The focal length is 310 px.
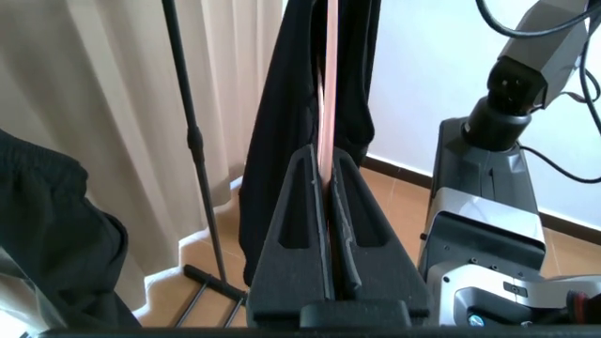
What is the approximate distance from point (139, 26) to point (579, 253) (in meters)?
1.90

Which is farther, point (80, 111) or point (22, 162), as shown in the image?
point (80, 111)

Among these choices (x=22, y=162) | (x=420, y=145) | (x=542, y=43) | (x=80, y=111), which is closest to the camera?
(x=22, y=162)

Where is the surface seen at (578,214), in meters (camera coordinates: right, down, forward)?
(1.273, 0.228, 1.364)

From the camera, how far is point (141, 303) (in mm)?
1133

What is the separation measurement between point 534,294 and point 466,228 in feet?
0.35

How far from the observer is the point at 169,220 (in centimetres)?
113.5

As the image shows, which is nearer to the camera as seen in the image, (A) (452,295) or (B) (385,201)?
(A) (452,295)

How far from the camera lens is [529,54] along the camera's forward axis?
0.42 metres

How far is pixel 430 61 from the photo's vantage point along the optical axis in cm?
124.0

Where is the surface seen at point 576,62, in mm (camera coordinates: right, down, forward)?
(389, -143, 424)

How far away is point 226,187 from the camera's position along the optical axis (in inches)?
54.42

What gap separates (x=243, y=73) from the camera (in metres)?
1.13

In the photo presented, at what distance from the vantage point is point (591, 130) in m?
1.17

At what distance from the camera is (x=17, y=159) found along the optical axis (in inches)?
11.13

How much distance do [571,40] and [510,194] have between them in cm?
22.2

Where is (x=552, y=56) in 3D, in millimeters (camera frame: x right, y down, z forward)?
(343, -145, 408)

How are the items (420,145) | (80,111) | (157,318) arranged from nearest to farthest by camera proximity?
(80,111) → (157,318) → (420,145)

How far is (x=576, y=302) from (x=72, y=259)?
1.598 ft

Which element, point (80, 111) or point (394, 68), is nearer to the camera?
point (80, 111)

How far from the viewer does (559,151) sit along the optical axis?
1.26m

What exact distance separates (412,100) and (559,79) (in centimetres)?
96.4

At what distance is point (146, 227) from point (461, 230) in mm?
987
